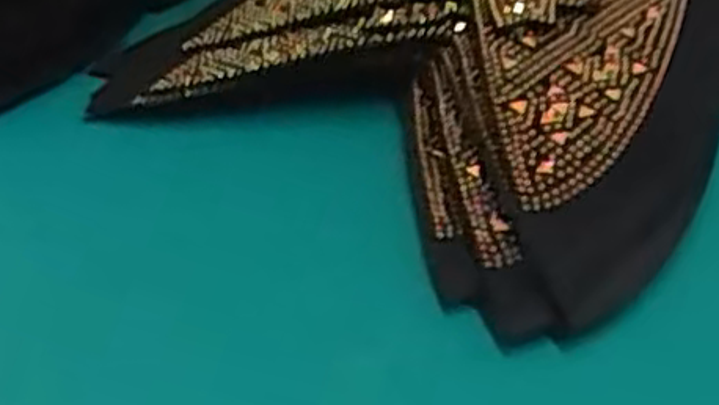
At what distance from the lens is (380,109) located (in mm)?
399

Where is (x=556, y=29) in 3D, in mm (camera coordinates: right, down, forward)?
(67, -59, 371)

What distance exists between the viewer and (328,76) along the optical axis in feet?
1.310

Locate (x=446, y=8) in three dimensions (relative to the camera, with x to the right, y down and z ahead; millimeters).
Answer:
(31, -70, 393)

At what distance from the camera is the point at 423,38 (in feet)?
1.282

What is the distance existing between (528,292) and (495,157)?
5.4 centimetres

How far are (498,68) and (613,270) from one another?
90mm

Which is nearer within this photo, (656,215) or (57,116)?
(656,215)

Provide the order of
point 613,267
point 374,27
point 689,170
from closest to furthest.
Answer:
point 613,267 → point 689,170 → point 374,27

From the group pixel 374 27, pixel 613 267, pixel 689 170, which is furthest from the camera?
pixel 374 27

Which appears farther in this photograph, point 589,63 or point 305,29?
point 305,29

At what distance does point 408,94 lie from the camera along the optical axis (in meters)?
0.394

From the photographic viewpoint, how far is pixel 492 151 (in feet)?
1.130

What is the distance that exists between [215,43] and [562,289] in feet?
0.608

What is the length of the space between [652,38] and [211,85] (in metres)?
0.159

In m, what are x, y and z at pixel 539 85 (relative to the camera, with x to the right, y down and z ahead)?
(0.058, -0.038, 0.354)

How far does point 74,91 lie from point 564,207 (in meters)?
0.208

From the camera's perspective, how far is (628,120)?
0.348 metres

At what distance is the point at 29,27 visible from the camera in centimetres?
41.4

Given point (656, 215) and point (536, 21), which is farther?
point (536, 21)

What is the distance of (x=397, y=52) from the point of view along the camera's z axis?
0.392 meters

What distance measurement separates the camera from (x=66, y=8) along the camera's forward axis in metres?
0.415

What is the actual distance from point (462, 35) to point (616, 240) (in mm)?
111
